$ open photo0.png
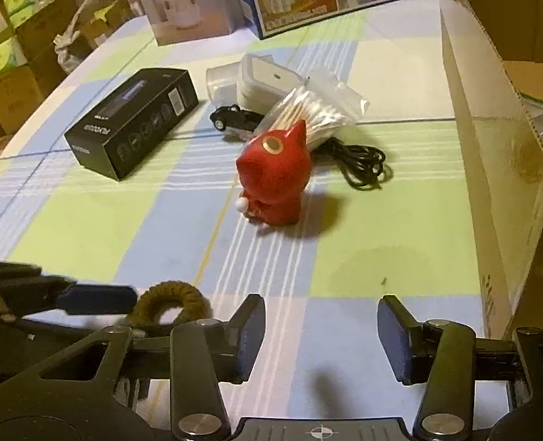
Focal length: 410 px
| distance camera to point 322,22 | 51.3 cm. |
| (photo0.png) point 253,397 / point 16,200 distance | 36.6 cm. |
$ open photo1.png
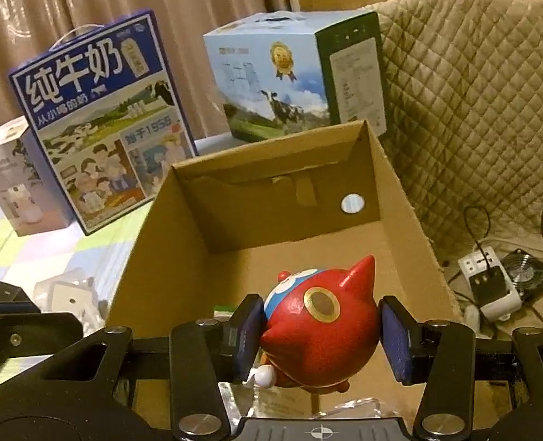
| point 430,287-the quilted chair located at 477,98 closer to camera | Point 430,287. |
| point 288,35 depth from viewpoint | 48.8 cm. |
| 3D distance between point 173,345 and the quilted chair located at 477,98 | 73.5 cm. |
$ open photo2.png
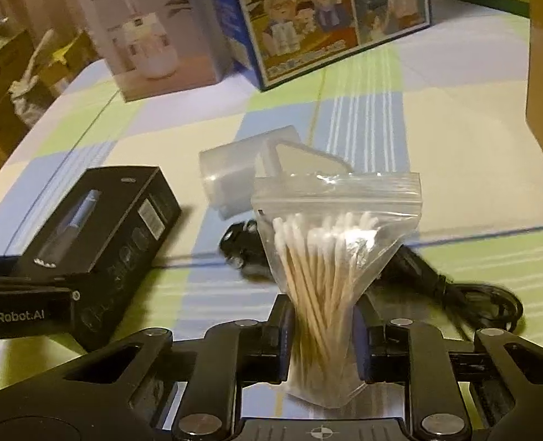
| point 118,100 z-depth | 48.8 cm. |
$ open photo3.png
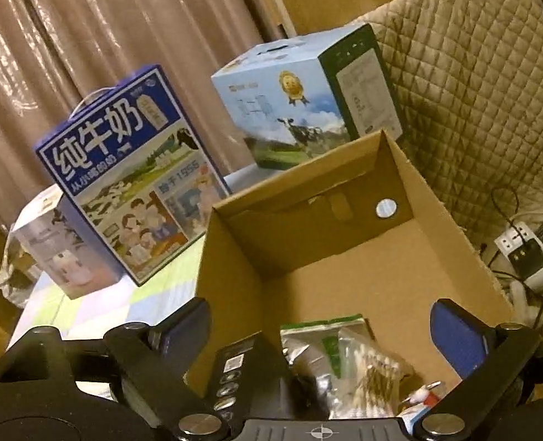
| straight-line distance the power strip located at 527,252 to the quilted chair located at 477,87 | 31.8 cm. |
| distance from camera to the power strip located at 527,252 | 62.8 cm. |
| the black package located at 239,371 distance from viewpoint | 28.4 cm. |
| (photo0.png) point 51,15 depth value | 112.2 cm. |
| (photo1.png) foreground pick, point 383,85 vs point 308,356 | Point 308,356. |
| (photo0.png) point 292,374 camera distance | 20.4 cm. |
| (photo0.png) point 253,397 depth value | 20.0 cm. |
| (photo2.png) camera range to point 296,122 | 34.5 cm. |
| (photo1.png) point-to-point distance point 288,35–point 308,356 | 45.9 cm. |
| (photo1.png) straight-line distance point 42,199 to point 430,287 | 61.1 cm. |
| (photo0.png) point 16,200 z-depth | 40.8 cm. |
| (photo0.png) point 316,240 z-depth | 26.3 cm. |
